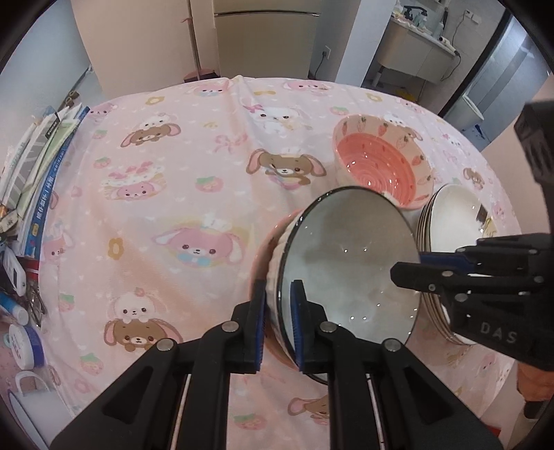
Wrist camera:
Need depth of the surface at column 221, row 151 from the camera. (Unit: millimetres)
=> About 237 mm
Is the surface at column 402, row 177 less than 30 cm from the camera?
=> Yes
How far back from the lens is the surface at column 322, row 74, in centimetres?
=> About 125.2 cm
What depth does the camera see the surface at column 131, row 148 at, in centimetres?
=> About 23.0 cm
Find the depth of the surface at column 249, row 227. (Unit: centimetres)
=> About 20.6 cm
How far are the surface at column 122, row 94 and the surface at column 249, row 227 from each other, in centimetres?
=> About 177.9 cm
